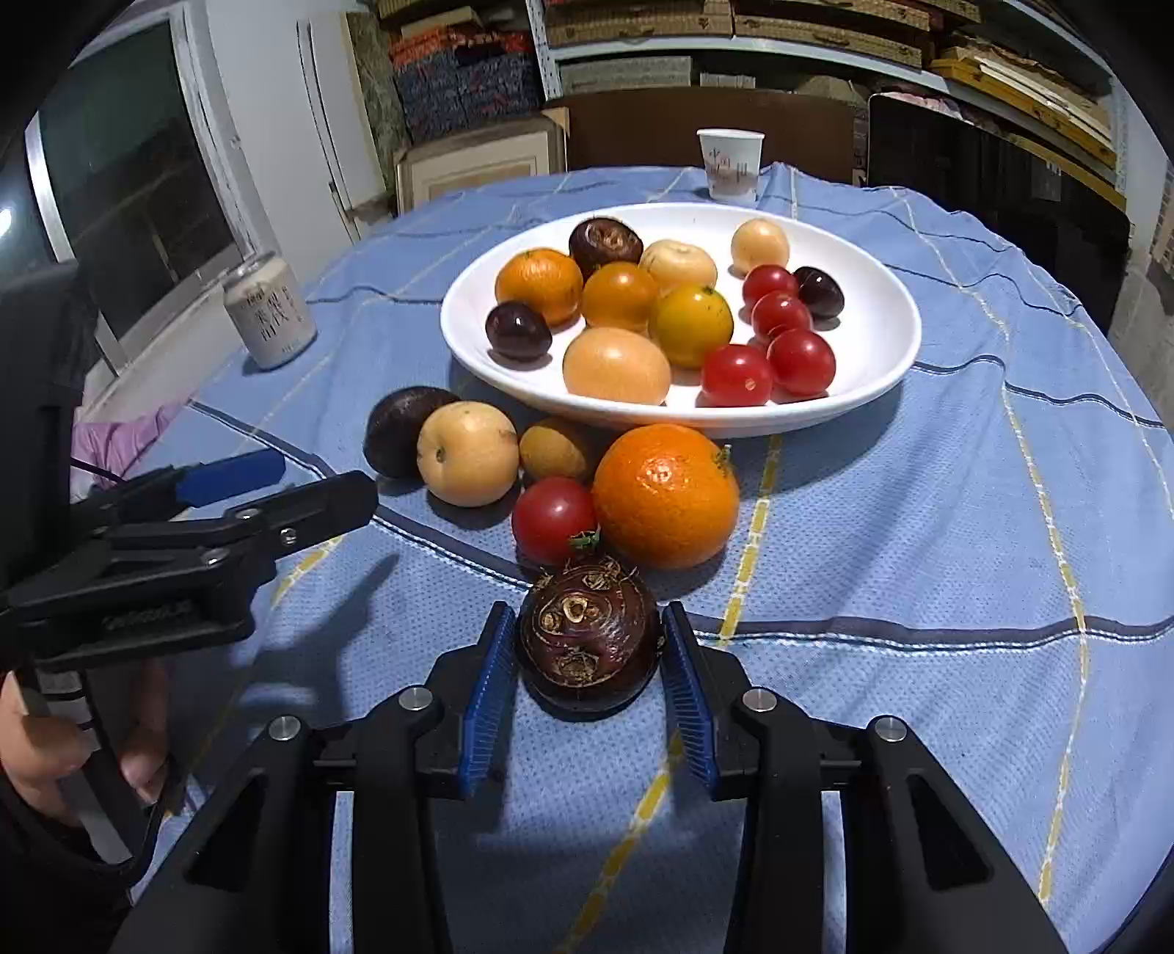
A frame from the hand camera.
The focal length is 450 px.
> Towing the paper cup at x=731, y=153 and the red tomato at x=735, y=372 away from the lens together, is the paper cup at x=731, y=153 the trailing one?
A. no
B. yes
A.
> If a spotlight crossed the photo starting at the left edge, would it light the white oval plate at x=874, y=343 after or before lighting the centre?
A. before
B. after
B.
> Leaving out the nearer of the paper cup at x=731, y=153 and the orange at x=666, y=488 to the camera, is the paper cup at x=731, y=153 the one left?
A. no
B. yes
B.
